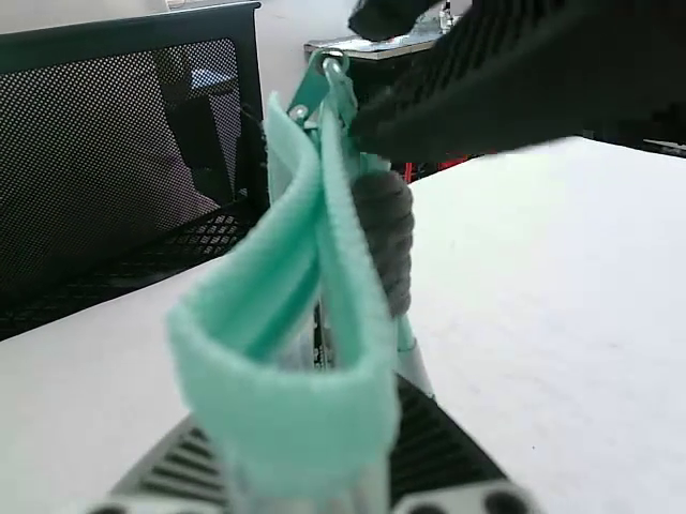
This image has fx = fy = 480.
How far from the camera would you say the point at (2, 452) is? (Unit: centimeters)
Somewhere near 30.4 cm.
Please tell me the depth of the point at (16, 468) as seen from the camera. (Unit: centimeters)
It's about 29.1 cm away.
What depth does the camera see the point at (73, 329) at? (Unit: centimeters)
That's 40.7 cm.
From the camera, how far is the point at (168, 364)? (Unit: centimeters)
The point at (168, 364) sits about 34.3 cm away.
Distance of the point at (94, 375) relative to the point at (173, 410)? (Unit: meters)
Around 0.087 m.
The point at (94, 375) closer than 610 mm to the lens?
Yep
